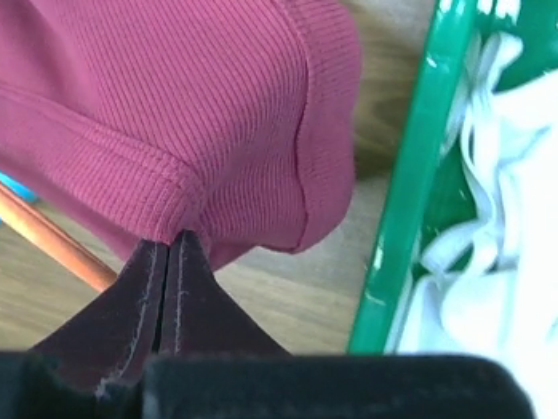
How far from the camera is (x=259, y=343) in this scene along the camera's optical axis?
8.6 cm

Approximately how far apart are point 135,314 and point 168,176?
0.169 feet

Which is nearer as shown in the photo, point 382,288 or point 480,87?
point 382,288

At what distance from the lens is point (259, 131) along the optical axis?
0.15m

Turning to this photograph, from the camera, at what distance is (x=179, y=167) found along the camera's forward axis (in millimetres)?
141

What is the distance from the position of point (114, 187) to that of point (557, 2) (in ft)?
0.56

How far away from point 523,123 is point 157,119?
0.14 m

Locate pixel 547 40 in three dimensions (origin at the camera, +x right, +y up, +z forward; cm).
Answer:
(9.3, 5.9, 22.8)

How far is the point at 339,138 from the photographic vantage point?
180mm

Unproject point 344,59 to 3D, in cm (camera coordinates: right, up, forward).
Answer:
(1.7, 3.9, 16.6)

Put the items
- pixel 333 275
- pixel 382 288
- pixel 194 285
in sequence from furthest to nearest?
pixel 333 275, pixel 382 288, pixel 194 285

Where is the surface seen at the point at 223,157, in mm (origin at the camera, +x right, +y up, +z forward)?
(-13, 12, 147)

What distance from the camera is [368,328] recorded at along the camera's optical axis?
0.21 m

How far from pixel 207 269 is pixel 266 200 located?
2.14 inches

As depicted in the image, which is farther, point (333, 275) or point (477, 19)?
point (333, 275)

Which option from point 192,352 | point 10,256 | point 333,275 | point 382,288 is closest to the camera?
point 192,352

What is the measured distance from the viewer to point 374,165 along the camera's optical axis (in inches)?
10.14

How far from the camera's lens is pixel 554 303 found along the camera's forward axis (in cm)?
22.9

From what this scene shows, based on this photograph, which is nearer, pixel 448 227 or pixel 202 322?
pixel 202 322

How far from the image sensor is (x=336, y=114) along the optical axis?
173 millimetres

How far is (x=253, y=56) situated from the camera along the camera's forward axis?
0.499ft

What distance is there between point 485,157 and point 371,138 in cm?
4.4

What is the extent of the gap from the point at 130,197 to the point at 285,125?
0.04 meters
